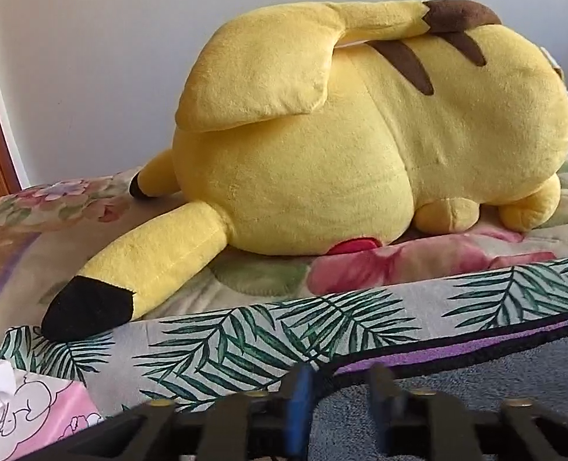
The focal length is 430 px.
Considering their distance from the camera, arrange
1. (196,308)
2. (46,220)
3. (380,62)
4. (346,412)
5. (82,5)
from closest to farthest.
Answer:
(346,412)
(196,308)
(380,62)
(46,220)
(82,5)

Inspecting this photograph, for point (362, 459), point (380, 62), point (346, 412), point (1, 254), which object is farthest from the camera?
point (1, 254)

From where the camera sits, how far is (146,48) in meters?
1.256

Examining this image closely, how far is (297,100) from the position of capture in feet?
1.007

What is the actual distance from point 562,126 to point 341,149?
0.209 meters

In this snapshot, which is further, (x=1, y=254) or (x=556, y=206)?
(x=1, y=254)

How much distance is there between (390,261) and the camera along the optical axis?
335 millimetres

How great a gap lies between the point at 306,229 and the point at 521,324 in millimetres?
177

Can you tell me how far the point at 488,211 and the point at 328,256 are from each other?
6.58 inches

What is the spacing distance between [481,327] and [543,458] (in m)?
0.186

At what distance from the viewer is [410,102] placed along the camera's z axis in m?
0.340

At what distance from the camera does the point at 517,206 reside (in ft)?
1.216

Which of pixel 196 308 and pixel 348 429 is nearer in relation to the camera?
pixel 348 429

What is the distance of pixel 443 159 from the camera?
34.3cm

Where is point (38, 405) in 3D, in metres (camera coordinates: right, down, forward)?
(-0.112, 0.073, 0.159)

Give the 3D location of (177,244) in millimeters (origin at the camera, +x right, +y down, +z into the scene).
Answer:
(-80, 10, 318)

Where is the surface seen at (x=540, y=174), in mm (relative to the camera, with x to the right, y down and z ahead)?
(230, -56, 342)

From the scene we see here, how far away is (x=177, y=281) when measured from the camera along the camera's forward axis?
31.6 centimetres

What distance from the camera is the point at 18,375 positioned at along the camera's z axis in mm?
176

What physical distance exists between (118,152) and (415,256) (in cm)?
132.4

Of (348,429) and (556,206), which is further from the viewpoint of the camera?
(556,206)

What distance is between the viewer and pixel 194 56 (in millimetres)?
1270

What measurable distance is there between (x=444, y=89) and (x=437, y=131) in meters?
0.038
